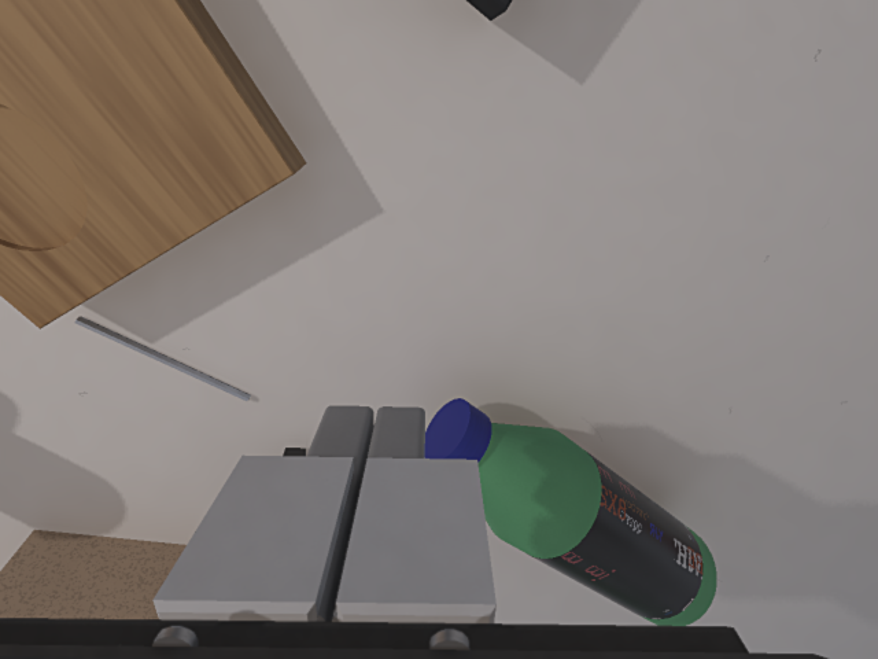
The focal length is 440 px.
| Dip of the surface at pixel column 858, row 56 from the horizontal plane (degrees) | 0 |
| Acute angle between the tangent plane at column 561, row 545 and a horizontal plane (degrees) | 1 |
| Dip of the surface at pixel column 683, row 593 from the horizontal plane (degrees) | 22 |
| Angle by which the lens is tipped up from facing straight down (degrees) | 30 |
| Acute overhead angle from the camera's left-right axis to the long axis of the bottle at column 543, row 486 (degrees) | 42 |
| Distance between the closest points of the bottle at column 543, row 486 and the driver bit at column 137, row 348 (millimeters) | 83 |
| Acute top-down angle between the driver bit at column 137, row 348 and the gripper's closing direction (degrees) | 35 |
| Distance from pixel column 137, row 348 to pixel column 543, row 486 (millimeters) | 181 |
